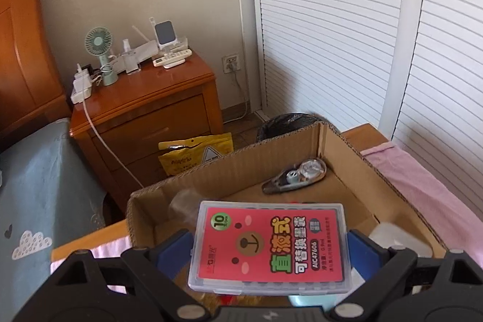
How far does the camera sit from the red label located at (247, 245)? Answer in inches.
5.4 inches
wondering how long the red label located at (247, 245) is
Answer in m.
0.073 meters
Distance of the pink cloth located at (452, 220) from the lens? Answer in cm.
28.7 centimeters
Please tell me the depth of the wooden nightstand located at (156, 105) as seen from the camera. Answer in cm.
71.6 centimeters
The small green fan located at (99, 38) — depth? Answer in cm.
67.3 centimeters
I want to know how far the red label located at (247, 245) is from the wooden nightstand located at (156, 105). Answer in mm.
699 millimeters
